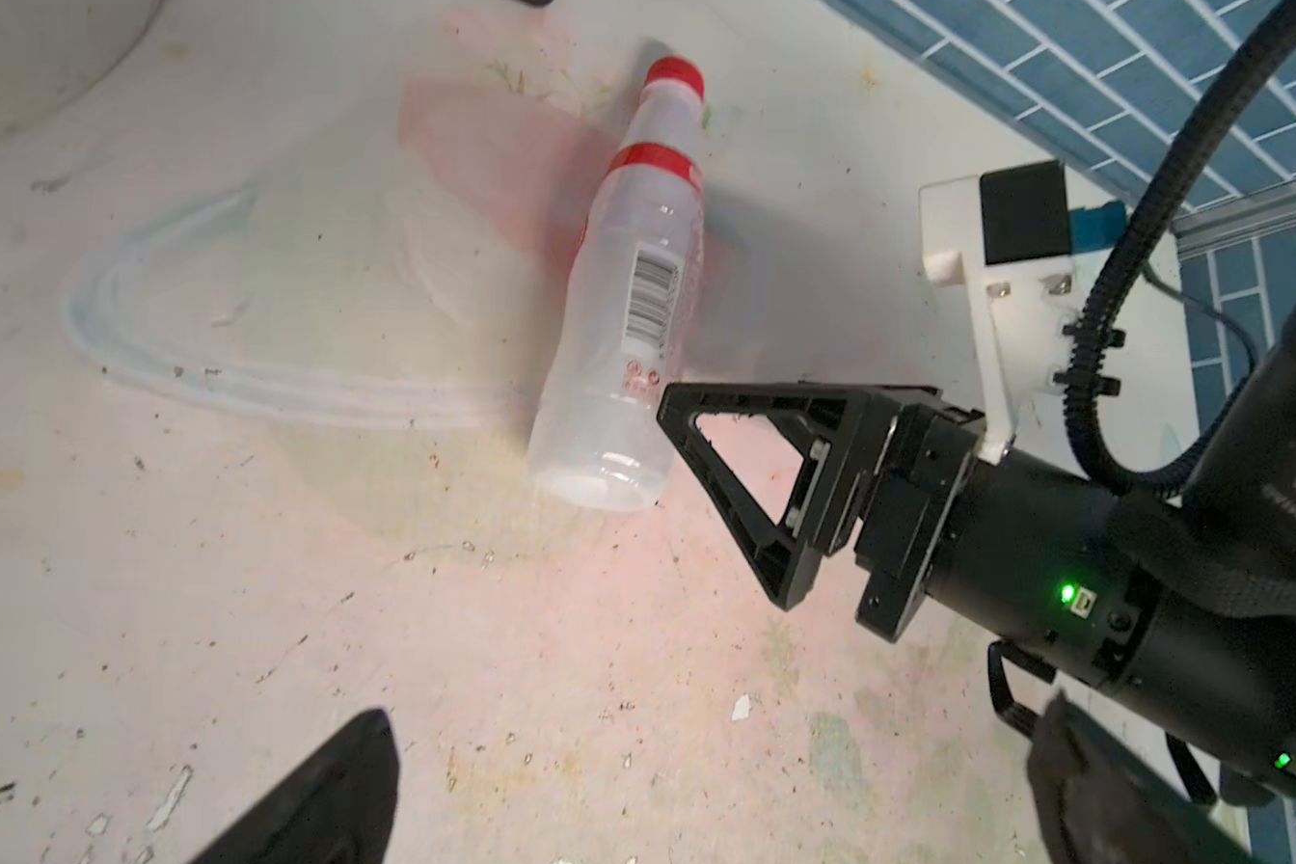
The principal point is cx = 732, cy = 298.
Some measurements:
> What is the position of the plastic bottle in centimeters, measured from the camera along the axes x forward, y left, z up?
(23.0, 4.0, -2.7)
